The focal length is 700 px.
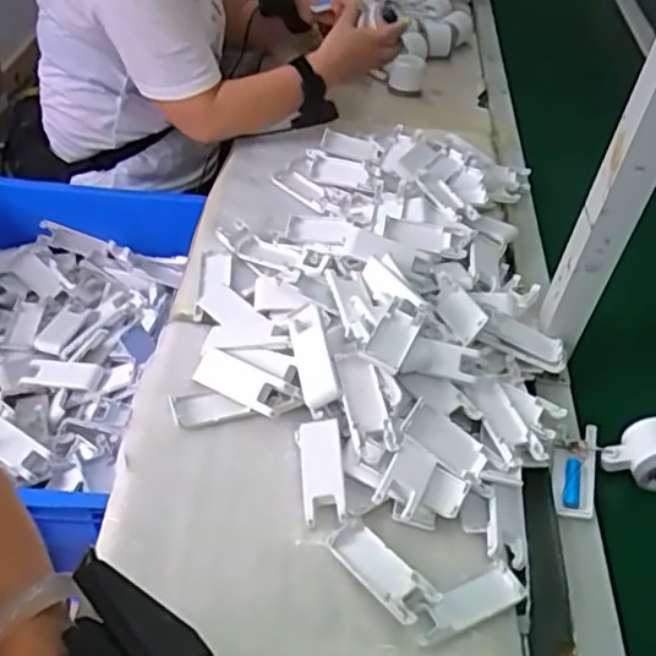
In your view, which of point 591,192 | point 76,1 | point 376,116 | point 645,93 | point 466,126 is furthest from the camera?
point 376,116

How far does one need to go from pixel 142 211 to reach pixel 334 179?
304mm

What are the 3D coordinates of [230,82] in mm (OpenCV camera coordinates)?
(-138, -348, 997)

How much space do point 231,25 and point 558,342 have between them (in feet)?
2.838

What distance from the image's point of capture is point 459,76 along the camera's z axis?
1261 millimetres

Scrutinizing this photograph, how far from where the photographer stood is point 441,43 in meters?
1.258

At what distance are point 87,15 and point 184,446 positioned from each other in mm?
696

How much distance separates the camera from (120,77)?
3.485ft

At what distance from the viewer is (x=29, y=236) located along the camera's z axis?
107.3 centimetres

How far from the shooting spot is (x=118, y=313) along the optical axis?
38.25 inches

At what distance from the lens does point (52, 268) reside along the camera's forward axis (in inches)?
40.55

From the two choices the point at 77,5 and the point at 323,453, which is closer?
the point at 323,453

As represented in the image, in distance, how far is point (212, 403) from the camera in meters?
0.696

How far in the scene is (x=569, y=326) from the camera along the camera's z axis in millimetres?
752

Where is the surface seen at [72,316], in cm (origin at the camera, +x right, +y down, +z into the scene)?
(-35.9, -1.6, 98.8)

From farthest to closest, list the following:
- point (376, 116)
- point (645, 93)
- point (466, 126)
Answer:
point (376, 116), point (466, 126), point (645, 93)

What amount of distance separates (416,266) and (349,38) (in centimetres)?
42.2

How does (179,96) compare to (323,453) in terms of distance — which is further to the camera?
(179,96)

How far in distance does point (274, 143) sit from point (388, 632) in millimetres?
705

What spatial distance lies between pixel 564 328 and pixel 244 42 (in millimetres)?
832

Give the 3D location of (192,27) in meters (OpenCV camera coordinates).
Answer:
(-0.191, -0.425, 0.993)

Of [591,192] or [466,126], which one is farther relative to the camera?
[466,126]

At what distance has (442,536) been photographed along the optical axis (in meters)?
0.631
